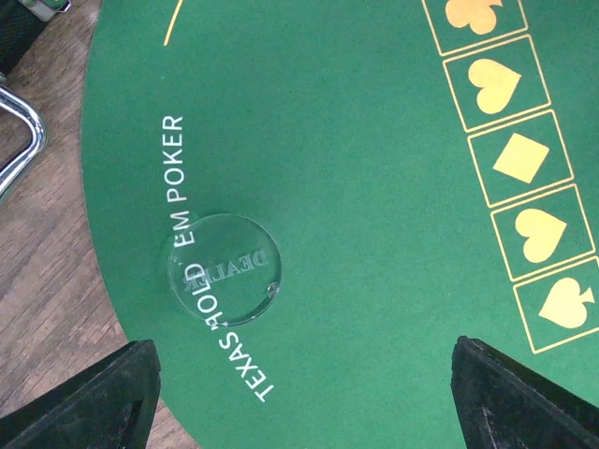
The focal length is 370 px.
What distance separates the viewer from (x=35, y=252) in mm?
197

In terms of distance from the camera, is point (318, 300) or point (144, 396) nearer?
point (144, 396)

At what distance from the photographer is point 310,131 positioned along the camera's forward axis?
203 millimetres

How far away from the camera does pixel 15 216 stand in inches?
7.70

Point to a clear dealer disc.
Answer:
[223,269]

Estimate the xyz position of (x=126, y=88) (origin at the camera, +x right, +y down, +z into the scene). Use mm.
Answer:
(-95, -75, 196)

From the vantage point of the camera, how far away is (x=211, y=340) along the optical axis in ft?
0.66

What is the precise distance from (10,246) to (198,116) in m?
0.12

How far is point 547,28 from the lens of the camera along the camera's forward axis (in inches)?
8.27

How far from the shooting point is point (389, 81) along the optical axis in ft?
0.67

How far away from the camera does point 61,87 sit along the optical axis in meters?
0.20

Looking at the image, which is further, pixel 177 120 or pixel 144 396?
pixel 177 120

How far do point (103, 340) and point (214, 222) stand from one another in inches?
3.53

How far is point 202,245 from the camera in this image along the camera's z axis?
19.8 cm

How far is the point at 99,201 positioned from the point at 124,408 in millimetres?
147

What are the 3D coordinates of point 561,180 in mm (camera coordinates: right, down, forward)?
(151, -28, 213)

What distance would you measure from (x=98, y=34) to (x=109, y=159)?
6.8 centimetres
